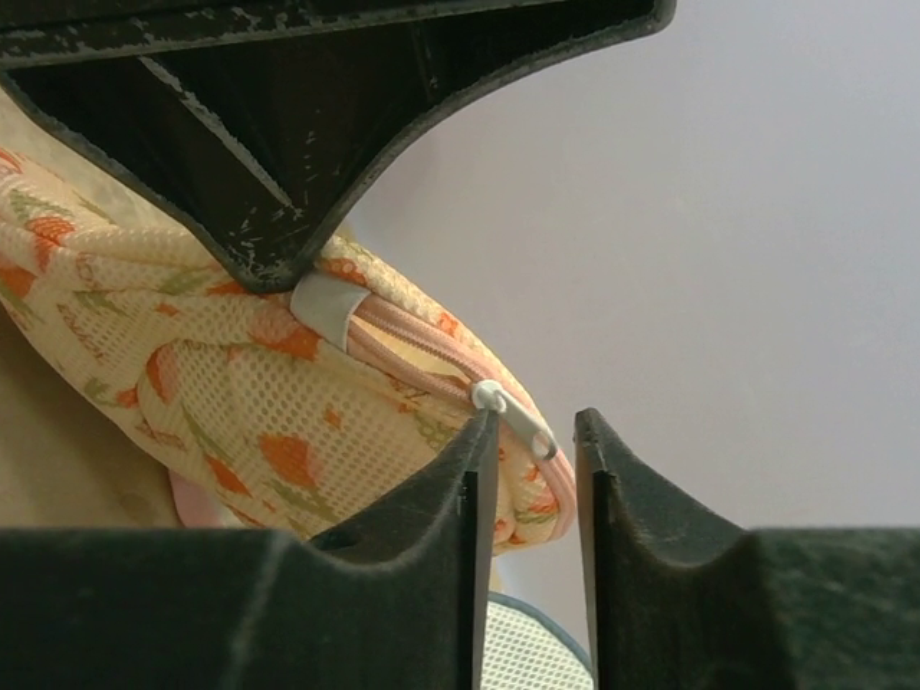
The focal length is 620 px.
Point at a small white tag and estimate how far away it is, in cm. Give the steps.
Location: (325, 301)
Endpoints: (315, 332), (337, 280)
Size in the image = √((337 - 315)² + (332 - 280)²) = 56 px
True size ≈ 1.4 cm
Depth = focal length · true size / size in the image = 620 · 1.4 / 56 = 15.5 cm
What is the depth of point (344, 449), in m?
0.171
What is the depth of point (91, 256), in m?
0.169
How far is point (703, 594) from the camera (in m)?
0.043
